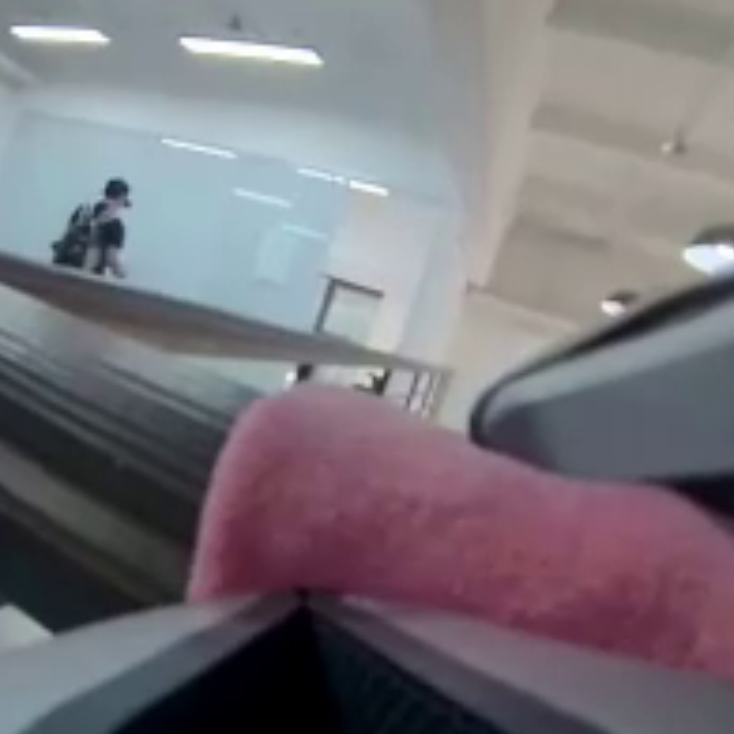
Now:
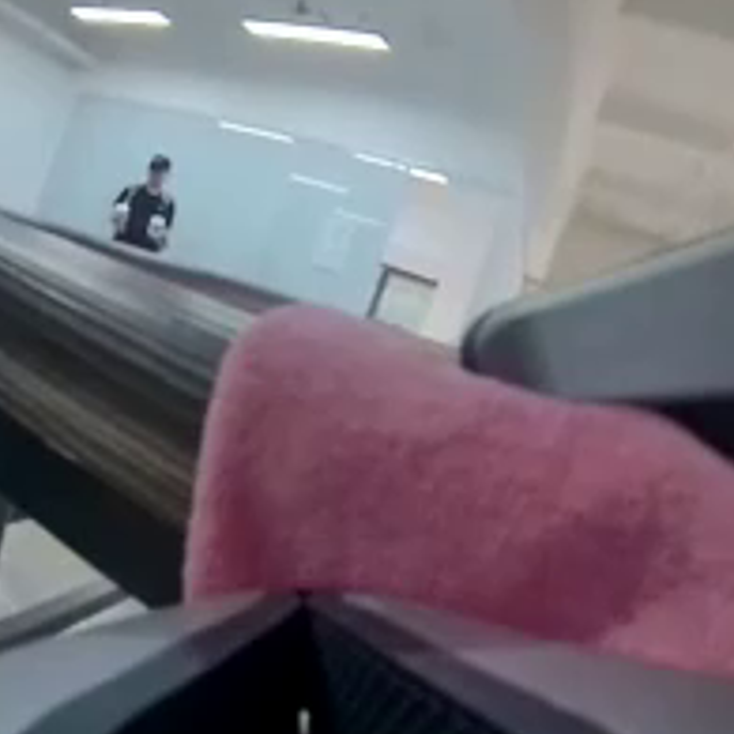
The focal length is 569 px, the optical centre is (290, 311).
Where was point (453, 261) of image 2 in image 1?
[395, 271]
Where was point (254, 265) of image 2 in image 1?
[201, 281]
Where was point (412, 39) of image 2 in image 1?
[344, 54]
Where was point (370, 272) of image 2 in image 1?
[315, 285]
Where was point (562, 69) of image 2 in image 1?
[481, 79]
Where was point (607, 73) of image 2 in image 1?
[539, 83]
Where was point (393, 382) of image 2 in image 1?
moved
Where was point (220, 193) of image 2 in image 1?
[163, 209]
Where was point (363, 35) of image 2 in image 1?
[296, 51]
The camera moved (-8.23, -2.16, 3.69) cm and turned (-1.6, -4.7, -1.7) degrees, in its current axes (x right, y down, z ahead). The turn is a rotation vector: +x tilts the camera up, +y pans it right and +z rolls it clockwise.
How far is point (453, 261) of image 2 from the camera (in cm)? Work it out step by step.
Match in image 1: (395, 271)
Lens distortion: small
With the camera's turn undone = (395, 271) rotated by (1.6, 4.7, 1.7) degrees = (446, 258)
Parallax in x = 446 - 453 = -7 px, too small to triangulate
Depth ≈ 462.6 cm
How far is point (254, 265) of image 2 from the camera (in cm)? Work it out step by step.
Match in image 1: (201, 281)
Lens distortion: small
With the camera's turn undone = (201, 281) rotated by (1.6, 4.7, 1.7) degrees = (249, 263)
Parallax in x = 249 - 254 = -5 px, too small to triangulate
Depth ≈ 506.4 cm
